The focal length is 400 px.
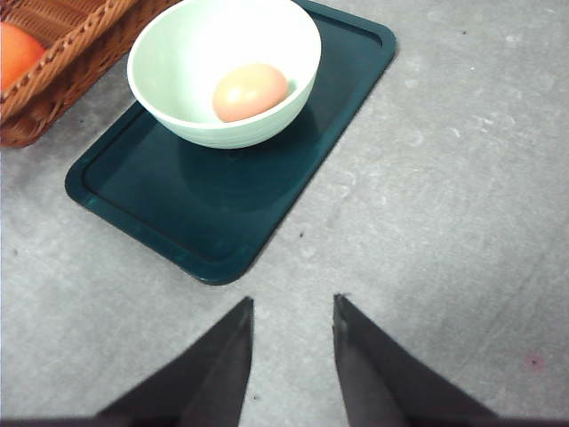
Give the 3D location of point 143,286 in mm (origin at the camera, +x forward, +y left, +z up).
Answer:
(270, 99, -50)

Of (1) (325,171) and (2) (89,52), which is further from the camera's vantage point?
(2) (89,52)

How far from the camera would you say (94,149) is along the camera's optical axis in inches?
12.44

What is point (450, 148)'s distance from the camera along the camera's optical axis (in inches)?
11.94

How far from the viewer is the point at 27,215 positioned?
300 mm

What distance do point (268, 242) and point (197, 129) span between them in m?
0.088

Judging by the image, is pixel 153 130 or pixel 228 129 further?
pixel 153 130

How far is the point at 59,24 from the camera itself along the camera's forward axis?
39.3 cm

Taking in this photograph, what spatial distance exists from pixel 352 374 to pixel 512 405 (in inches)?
7.16

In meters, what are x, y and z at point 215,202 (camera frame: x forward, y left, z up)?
(0.291, 0.056, 0.007)

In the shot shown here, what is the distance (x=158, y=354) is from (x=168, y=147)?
0.510 feet

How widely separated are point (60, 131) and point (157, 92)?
0.106m

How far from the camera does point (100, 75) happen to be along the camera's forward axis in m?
0.357

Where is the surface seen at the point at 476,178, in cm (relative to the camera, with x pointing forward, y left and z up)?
(29.0, -13.2, 2.4)

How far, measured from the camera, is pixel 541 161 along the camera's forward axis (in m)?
0.293

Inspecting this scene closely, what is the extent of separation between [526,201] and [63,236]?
1.076 ft

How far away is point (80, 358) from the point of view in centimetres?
25.2

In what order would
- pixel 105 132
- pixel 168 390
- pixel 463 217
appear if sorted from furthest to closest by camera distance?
pixel 105 132 → pixel 463 217 → pixel 168 390

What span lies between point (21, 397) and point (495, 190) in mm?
335

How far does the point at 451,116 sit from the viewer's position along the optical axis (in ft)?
1.039

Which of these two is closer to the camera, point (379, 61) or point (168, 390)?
point (168, 390)

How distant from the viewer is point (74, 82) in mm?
332

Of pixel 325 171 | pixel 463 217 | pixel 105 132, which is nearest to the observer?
pixel 463 217
